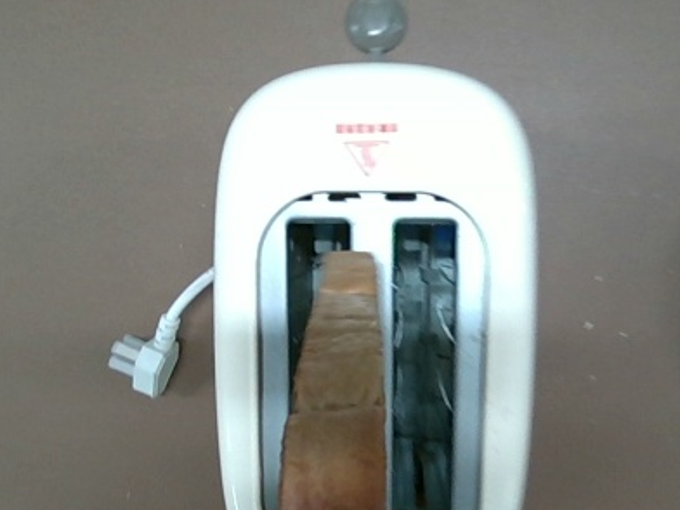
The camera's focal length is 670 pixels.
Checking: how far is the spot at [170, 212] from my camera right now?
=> 43.0 cm from the camera.
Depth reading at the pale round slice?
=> No pale round slice in view, so I can't say.
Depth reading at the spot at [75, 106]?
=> Around 43.3 cm.
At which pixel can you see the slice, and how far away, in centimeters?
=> [339, 457], 12.7 cm
